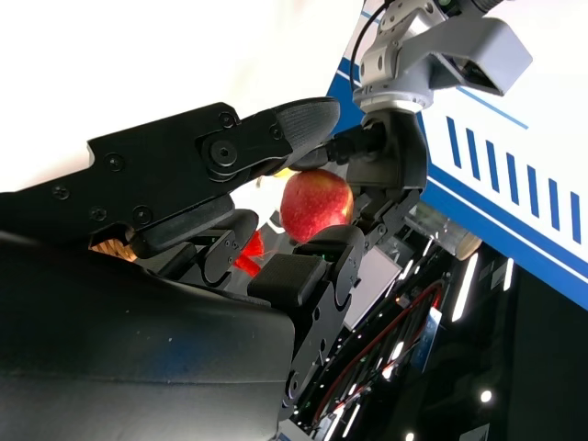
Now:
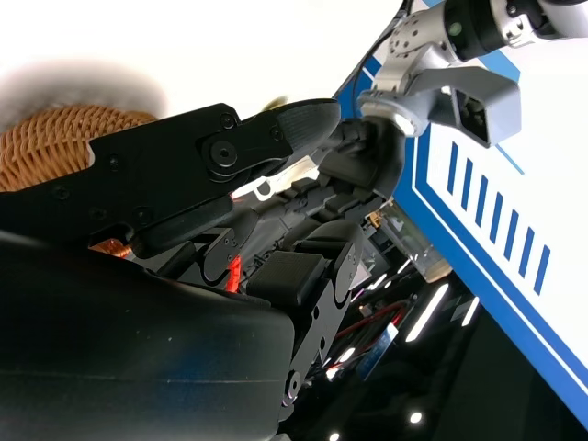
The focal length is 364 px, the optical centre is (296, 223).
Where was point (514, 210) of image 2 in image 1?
[528, 166]
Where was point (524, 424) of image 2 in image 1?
out of view
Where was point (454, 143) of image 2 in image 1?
[448, 118]
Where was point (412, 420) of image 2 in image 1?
[484, 399]
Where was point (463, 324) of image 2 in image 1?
[505, 289]
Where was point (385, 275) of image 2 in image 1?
[411, 261]
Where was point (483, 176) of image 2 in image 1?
[487, 141]
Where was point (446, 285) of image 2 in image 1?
[476, 254]
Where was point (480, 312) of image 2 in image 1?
[518, 272]
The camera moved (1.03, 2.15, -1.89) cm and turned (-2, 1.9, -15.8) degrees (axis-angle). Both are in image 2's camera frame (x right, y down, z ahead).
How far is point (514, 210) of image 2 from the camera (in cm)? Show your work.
In image 1: (528, 166)
Lens distortion: small
Without the rotation = (528, 166) rotated by (2, -1.9, 15.8) degrees = (520, 217)
Shift in y = 217 - 210 = 7 px, too small to triangulate
Depth ≈ 105.6 cm
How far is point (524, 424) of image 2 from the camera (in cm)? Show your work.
In image 1: out of view, so can't triangulate
Depth ≈ 298.4 cm
